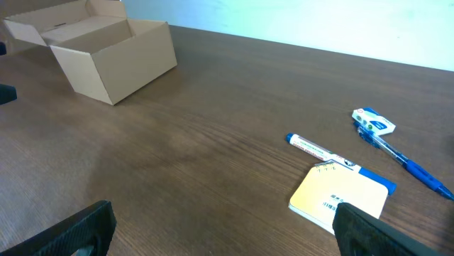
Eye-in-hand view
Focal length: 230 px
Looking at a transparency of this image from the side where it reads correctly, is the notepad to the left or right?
right
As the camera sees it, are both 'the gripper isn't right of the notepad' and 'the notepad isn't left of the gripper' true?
yes
